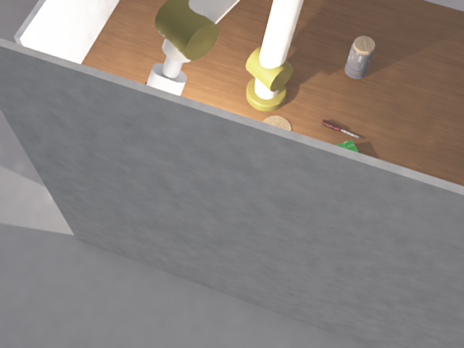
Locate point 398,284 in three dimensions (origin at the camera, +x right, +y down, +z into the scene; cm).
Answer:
(49.2, 32.7, 172.3)

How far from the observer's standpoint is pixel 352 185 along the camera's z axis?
132.5 centimetres

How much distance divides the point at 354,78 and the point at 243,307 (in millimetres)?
1065

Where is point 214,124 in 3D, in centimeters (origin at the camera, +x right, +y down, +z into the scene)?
(-4.0, -11.1, 130.7)

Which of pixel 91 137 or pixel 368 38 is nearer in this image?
pixel 91 137

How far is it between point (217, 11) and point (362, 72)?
0.800m

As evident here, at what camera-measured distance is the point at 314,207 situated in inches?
58.53

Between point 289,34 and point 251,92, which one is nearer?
point 289,34

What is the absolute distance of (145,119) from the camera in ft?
4.604

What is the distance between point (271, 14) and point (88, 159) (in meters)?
0.686

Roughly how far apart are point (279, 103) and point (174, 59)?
24.43 inches

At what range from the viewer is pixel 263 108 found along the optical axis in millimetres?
1912

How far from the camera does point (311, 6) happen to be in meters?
2.148

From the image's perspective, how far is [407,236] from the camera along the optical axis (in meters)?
1.444

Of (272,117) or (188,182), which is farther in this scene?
(272,117)

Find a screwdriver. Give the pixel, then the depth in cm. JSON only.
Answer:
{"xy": [336, 127], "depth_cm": 188.9}

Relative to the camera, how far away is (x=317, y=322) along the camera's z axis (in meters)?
2.353

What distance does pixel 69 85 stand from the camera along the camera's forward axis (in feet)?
4.566
